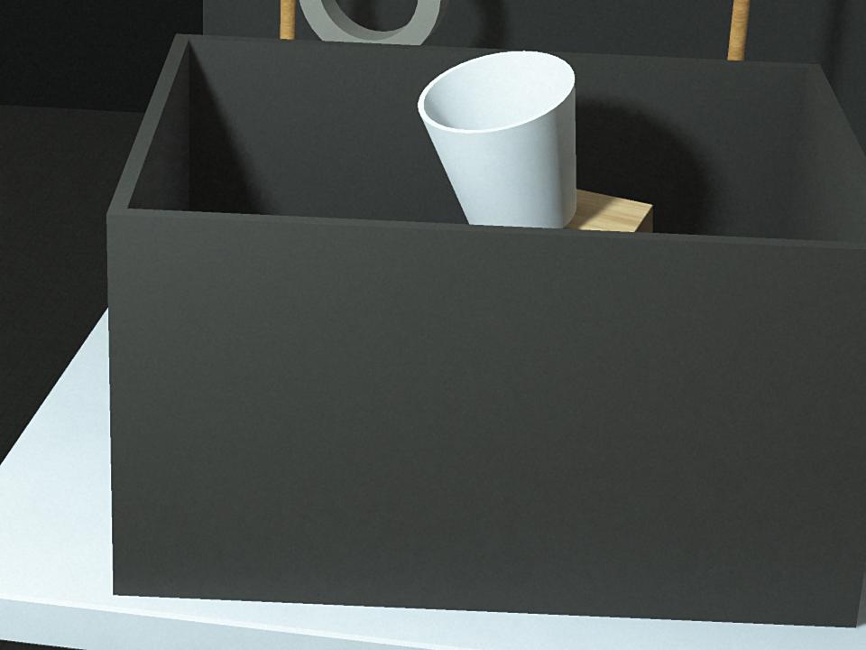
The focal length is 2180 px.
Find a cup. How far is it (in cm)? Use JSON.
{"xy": [514, 155], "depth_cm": 120.0}
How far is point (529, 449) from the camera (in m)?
1.130
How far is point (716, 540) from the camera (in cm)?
115.2
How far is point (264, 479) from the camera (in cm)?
113.9
